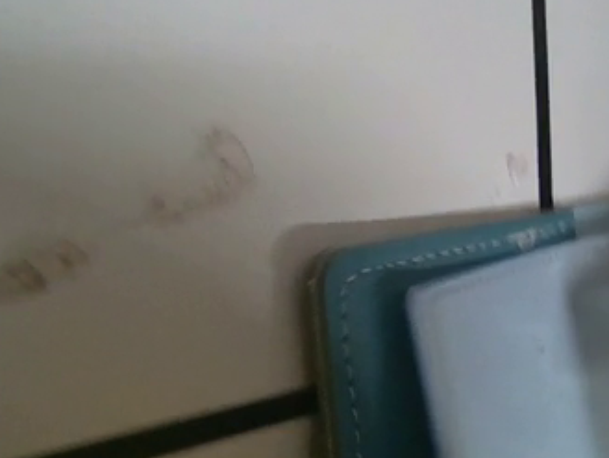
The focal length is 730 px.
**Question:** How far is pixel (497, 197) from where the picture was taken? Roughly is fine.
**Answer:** 12 cm

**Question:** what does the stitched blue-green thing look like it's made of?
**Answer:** leather or something leather-like

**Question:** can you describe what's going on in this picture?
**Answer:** a blue-green stitched item with a whitish, cloudy layer on top sits at the lower right, partly cut off by the frame. it's on a pale surface with dark lines and some brownish smudges, and the picture is a bit blurry.

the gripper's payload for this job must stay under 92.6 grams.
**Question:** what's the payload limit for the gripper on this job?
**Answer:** the payload has to stay under 92.6 grams.

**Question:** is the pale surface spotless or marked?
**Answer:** it's marked, with a few brownish smudges on it.

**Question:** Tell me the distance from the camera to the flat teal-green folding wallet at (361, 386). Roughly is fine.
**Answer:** 10 cm

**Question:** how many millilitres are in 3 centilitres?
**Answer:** 30 millilitres

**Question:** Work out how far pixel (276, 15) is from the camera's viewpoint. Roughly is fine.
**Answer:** 10 cm

